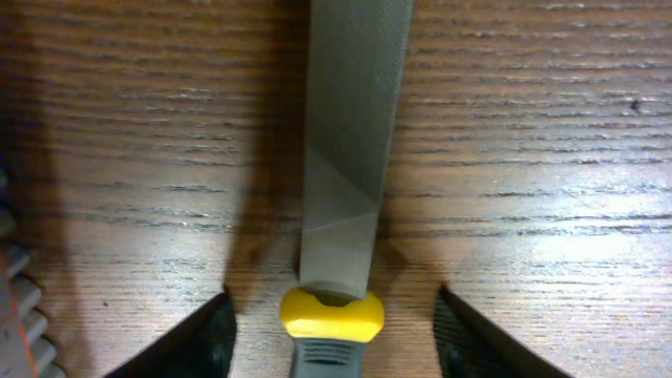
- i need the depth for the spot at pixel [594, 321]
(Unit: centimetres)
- 9.7 centimetres.
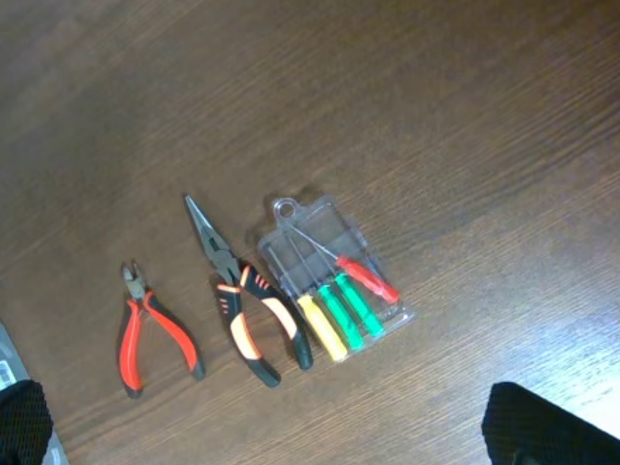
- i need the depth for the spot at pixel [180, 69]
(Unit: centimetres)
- 38.4 centimetres.
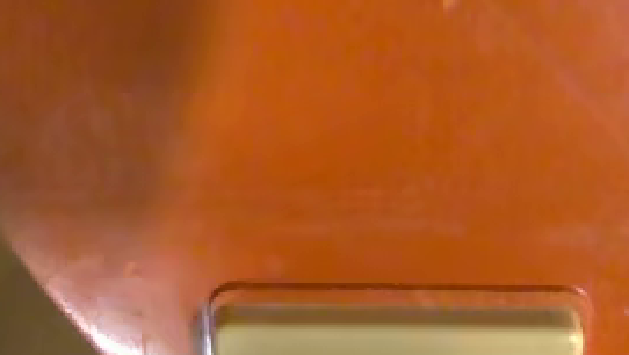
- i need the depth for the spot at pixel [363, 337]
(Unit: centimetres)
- 7.0 centimetres.
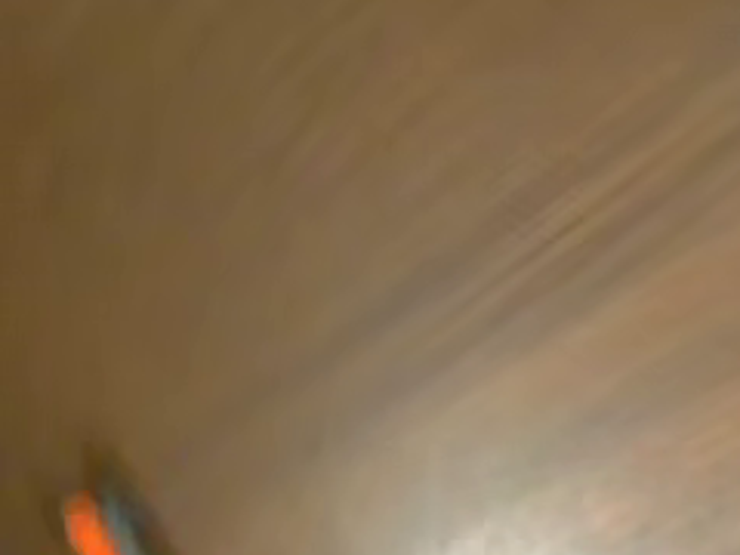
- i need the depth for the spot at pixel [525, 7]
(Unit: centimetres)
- 29.4 centimetres.
